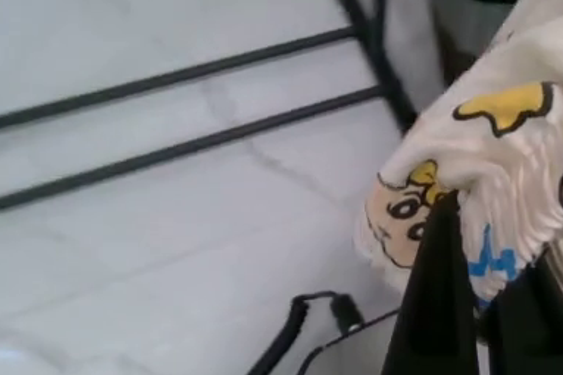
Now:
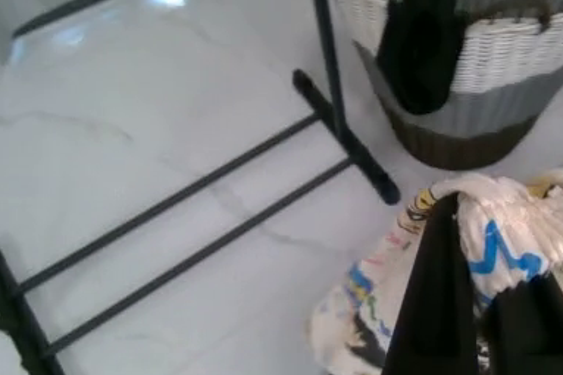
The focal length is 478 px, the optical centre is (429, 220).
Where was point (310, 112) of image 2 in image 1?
[345, 25]
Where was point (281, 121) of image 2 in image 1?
[307, 29]
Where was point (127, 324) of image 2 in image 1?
[46, 216]
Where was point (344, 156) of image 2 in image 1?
[373, 84]
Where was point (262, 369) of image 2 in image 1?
[195, 316]
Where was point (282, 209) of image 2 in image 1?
[281, 128]
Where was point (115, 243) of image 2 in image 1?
[66, 117]
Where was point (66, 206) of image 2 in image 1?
[24, 62]
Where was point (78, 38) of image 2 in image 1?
out of view
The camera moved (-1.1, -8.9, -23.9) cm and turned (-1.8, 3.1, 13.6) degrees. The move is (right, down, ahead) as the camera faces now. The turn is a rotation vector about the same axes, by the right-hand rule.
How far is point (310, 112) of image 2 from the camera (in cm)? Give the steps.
Same point in image 1: (345, 25)
Lens distortion: small
Corrected for the turn = (345, 25) rotated by (1.8, -3.1, -13.6) degrees = (270, 34)
Disparity in y = 34 - 112 = -78 px
Pixels from centre = 34 - 220 = -186 px
Depth = (focal length * move down - pixels from centre * move ahead) / disparity = (478 * (-8.9) - (-186) * (-23.9)) / (-78) = (-4254.2 - 4445.4) / (-78) = -8699.6 / (-78) = 111.5 cm
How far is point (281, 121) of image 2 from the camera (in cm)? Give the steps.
Same point in image 1: (307, 29)
Lens distortion: small
Corrected for the turn = (307, 29) rotated by (1.8, -3.1, -13.6) degrees = (233, 46)
Disparity in y = 46 - 121 = -75 px
Pixels from centre = 46 - 220 = -174 px
Depth = (focal length * move down - pixels from centre * move ahead) / disparity = (478 * (-8.9) - (-174) * (-23.9)) / (-75) = (-4254.2 - 4158.6) / (-75) = -8412.8 / (-75) = 112.2 cm
